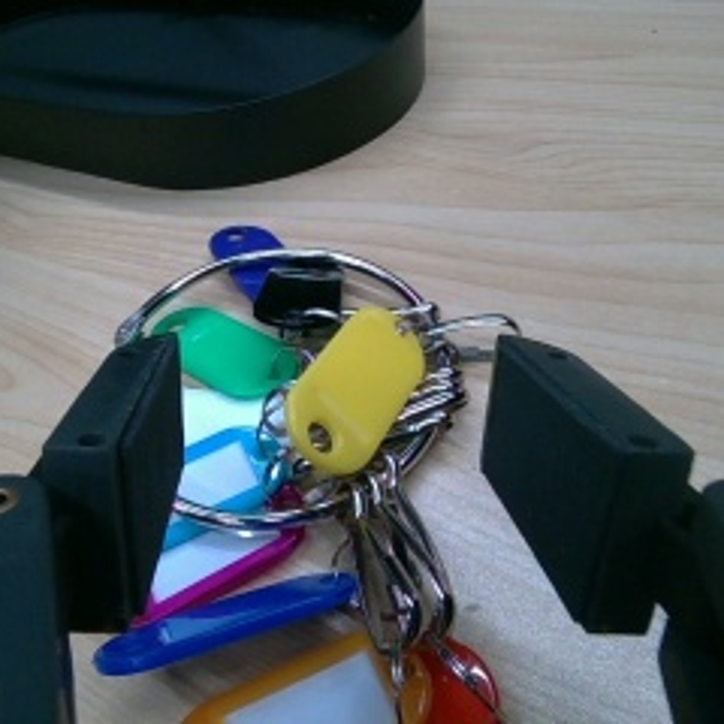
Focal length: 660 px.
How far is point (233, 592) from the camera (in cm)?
13.2
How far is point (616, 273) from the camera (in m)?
0.176
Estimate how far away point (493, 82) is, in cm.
25.7
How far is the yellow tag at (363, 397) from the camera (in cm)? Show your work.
Physical span ≈ 2.1 cm
Edge pixels: (318, 360), (392, 421)
Apparent span = √((392 − 318)² + (421 − 360)²) = 96 px
Depth = focal length × physical span ÷ apparent span = 660 × 2.1 ÷ 96 = 14.4 cm
